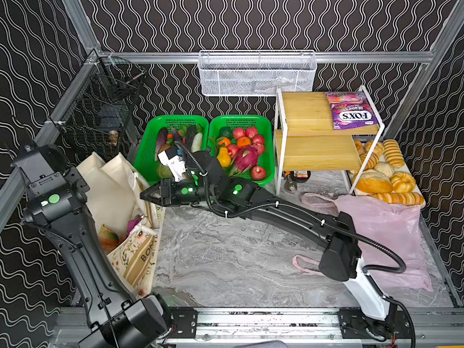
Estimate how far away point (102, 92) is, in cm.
100.3
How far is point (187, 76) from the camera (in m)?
1.044
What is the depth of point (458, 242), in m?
0.832
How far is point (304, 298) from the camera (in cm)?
80.8
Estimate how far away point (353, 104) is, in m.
0.808
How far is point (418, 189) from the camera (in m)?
1.033
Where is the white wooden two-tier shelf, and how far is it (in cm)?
(304, 133), 78.3 cm
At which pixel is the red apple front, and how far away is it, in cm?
(257, 173), 103.5 cm
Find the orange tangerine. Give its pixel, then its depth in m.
(243, 141), 1.135 m
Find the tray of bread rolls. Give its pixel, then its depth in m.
(386, 177), 1.029 m
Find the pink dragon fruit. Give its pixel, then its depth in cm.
(246, 156), 105.5 cm
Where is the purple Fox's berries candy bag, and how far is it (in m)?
(350, 109), 0.798 m
